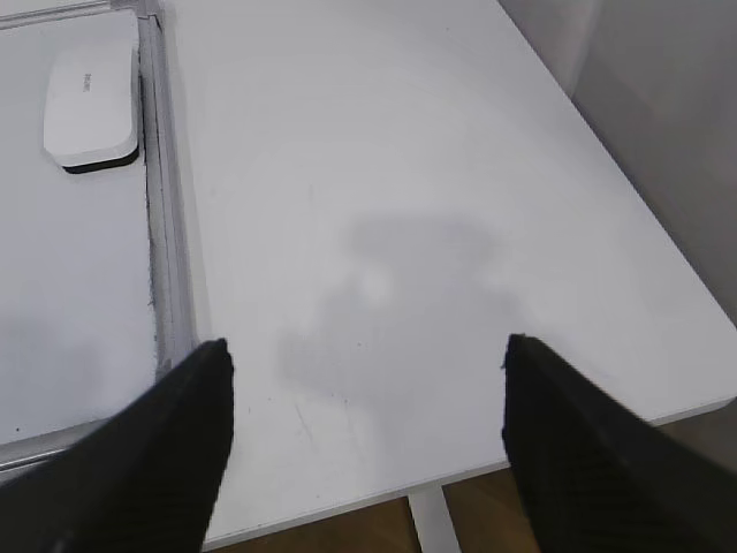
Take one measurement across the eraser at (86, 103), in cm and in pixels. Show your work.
True size ≈ 6.6 cm
Endpoints: (45, 103), (138, 103)
Size in the image = 138 - 45 = 93 px
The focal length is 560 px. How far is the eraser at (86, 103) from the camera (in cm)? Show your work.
Distance from the camera = focal length * true size / size in the image = 560 * 6.6 / 93 = 39.7 cm
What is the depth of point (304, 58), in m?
0.506
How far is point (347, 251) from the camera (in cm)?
38.0
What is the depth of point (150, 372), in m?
0.321
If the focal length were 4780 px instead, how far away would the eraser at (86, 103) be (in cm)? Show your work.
Distance from the camera = focal length * true size / size in the image = 4780 * 6.6 / 93 = 339.2 cm
